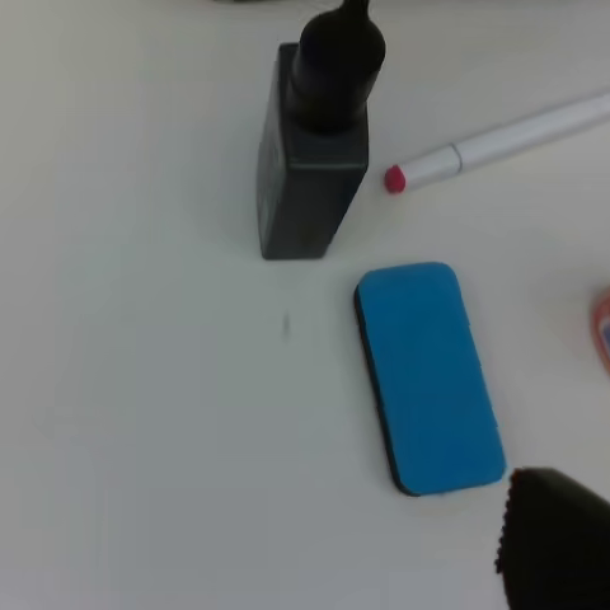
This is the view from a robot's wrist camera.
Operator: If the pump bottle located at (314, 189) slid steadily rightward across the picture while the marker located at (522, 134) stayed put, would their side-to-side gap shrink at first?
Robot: yes
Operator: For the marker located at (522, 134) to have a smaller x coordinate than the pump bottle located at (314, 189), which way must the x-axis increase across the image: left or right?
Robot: left
